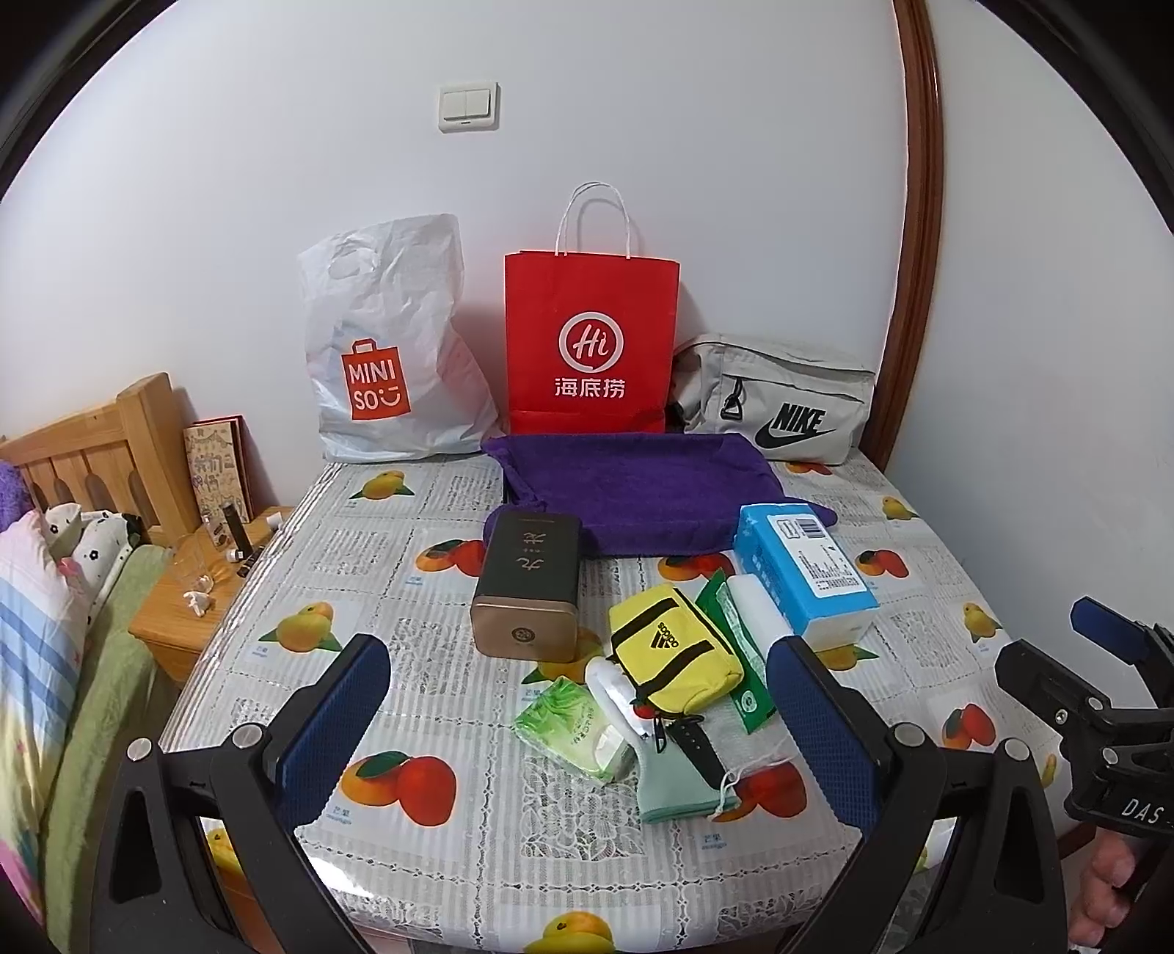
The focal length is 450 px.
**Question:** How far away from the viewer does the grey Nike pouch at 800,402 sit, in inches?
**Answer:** 24.1in.

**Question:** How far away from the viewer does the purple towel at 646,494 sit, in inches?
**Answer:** 21.8in.

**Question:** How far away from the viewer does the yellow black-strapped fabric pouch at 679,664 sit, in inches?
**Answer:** 11.3in.

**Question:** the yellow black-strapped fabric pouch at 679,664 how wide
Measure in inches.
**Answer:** 2.8in.

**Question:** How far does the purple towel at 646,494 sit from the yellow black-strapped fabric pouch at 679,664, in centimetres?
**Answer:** 29.3cm.

